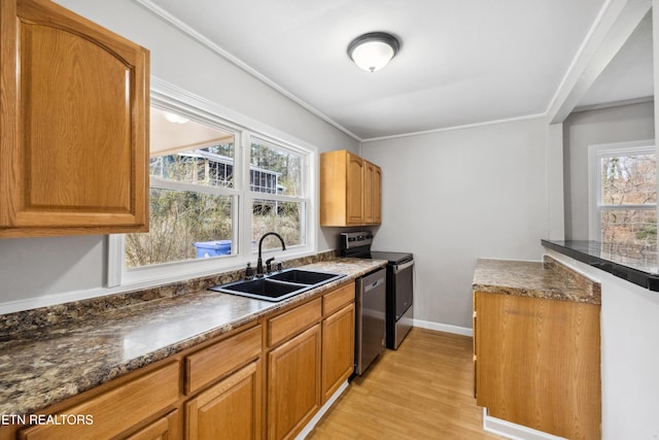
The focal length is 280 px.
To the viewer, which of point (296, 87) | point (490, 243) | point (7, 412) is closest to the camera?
point (7, 412)

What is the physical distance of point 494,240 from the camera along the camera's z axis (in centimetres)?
325

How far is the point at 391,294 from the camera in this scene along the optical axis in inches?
116

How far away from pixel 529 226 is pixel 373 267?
190 cm

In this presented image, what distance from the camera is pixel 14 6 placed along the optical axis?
85 centimetres

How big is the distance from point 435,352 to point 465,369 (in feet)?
1.17

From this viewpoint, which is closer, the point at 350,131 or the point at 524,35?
the point at 524,35

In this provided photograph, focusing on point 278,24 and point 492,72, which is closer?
point 278,24

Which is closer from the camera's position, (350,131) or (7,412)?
(7,412)

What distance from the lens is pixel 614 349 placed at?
57.6 inches

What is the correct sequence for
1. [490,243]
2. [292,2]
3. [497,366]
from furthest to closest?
[490,243] → [497,366] → [292,2]

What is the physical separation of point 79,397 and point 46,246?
29.1 inches

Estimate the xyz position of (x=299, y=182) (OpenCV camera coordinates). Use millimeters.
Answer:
(-319, -389, 2963)

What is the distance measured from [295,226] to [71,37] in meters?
2.10

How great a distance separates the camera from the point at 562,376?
1724mm

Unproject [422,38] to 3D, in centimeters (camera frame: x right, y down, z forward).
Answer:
(58, -114, 177)

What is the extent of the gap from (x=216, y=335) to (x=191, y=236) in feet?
2.97

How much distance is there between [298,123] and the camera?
2750 mm

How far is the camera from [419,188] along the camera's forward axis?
12.0 ft

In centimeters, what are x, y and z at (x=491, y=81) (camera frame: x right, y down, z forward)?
(135, -115, 235)

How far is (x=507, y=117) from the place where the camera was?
3156 millimetres

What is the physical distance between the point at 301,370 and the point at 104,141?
4.97ft

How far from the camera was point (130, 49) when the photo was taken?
1.14 m
